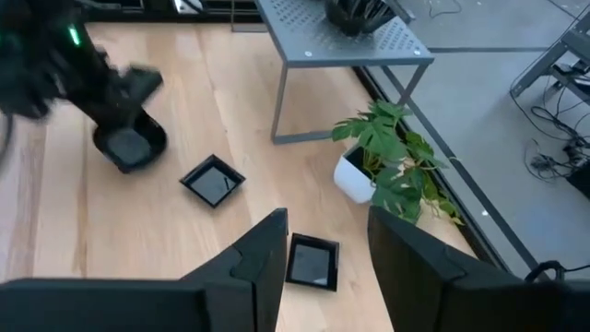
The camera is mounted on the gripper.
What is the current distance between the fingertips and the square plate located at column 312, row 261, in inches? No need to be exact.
Around 11 inches to the square plate located at column 312, row 261.
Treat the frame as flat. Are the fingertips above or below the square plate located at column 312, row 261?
The fingertips appear above the square plate located at column 312, row 261 in the frame.
